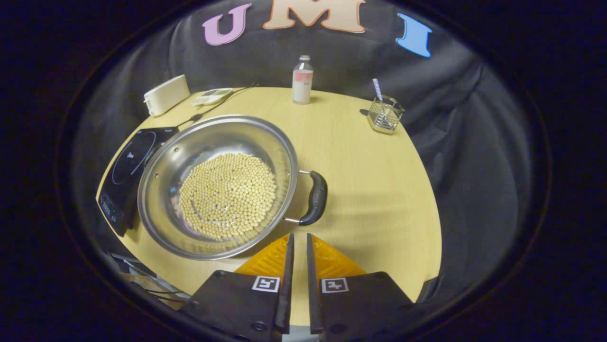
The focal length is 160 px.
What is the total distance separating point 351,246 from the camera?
200 mm

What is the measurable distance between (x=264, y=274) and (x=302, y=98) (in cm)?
50.4

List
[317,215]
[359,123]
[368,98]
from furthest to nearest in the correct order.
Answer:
[368,98], [359,123], [317,215]

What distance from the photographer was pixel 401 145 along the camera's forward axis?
37.1 centimetres

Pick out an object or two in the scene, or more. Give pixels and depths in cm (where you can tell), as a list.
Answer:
- wooden table [379, 180]: 28.2 cm
- induction cooktop [125, 178]

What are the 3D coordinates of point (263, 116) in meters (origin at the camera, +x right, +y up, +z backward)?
(-0.117, 0.191, -0.398)

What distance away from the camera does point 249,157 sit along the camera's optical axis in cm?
26.8

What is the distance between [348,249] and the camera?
7.71 inches

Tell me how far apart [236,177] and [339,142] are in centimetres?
24.2

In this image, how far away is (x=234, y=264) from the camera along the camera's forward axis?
0.166 meters

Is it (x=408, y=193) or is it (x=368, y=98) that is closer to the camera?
(x=408, y=193)

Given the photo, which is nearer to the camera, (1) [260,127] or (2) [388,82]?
(1) [260,127]

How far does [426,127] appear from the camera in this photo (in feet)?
1.846

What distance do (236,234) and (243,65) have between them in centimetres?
72.1

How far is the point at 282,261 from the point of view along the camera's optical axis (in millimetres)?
93

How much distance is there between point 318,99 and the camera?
496mm

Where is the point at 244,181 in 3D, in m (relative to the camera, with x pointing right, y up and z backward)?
(-0.099, -0.013, -0.239)

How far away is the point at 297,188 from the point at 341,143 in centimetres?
17.1
